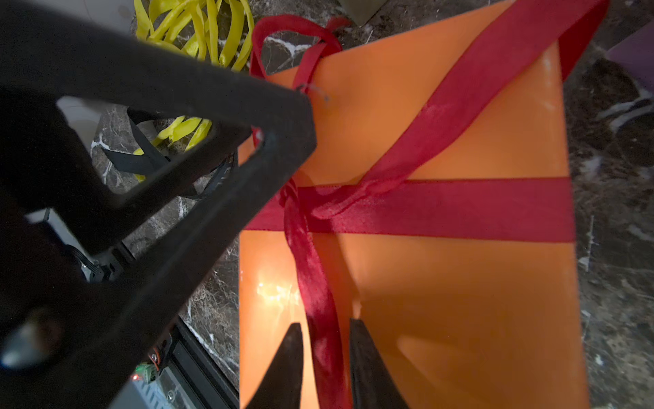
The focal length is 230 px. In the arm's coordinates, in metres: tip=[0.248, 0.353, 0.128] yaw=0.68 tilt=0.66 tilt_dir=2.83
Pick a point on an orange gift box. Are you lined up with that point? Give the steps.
Orange gift box: at (466, 308)
Where the gripper would land if it went straight down: (326, 333)
Offset right in the image ≈ 0.051 m
Offset up in the image ≈ 0.014 m
Image right, in the arm's axes = (cos(yaw), sin(yaw)) = (cos(0.68), sin(0.68)) = (0.778, 0.629)
Image up, in the arm's axes = (-sin(yaw), cos(yaw)) = (-0.629, 0.778)
Move = offset right × image right + offset up × image up = 0.051 × (0.778, 0.629) + 0.014 × (-0.629, 0.778) = (0.031, 0.043) m
New position = tip + move = (0.248, 0.353) + (0.031, 0.043) = (0.279, 0.396) m
Distance to move = √(0.031² + 0.043²) = 0.053 m
Lined up (within 0.02 m)? 0.053 ≥ 0.02, so no
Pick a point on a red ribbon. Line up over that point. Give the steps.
Red ribbon: at (523, 209)
Where the gripper would land if it went straight down: (326, 333)
Offset right in the image ≈ 0.068 m
Offset up in the image ≈ 0.046 m
Image right, in the arm's axes = (cos(yaw), sin(yaw)) = (cos(0.68), sin(0.68)) = (0.778, 0.629)
Image up, in the arm's axes = (-sin(yaw), cos(yaw)) = (-0.629, 0.778)
Move = offset right × image right + offset up × image up = 0.068 × (0.778, 0.629) + 0.046 × (-0.629, 0.778) = (0.024, 0.079) m
New position = tip + move = (0.248, 0.353) + (0.024, 0.079) = (0.272, 0.432) m
Distance to move = √(0.024² + 0.079²) = 0.083 m
Lined up to begin with (within 0.02 m)? 0.083 ≥ 0.02, so no
